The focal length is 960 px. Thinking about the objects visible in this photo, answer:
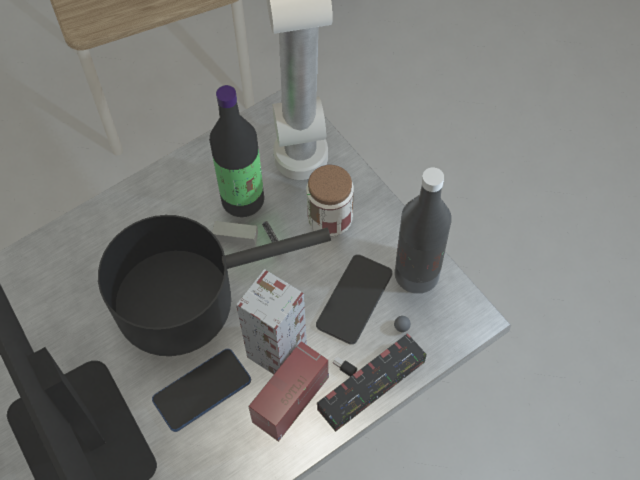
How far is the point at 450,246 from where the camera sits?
2448 millimetres

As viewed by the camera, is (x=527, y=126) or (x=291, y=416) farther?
(x=527, y=126)

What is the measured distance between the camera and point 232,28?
9.197 ft

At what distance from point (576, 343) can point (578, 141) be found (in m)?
0.591

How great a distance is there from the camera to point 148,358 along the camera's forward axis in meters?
1.551

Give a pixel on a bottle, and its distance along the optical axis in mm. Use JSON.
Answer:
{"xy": [423, 236], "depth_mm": 1434}

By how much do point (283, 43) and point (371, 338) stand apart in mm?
499

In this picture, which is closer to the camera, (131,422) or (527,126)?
(131,422)

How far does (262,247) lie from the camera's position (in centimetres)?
150.3

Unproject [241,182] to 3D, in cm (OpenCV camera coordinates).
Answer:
(-12.8, -9.4, 157.7)

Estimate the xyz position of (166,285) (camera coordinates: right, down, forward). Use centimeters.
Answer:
(-25.6, 7.6, 160.9)

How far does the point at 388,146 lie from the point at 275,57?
43.8 cm

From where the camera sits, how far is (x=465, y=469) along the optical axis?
7.128 ft

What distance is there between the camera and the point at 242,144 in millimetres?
1503

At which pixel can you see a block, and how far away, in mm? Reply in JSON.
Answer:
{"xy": [235, 233], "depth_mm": 1632}

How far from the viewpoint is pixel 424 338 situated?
1561 mm

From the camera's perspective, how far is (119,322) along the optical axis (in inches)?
58.58

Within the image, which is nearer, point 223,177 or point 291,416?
point 291,416

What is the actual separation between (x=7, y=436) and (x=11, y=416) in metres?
0.031
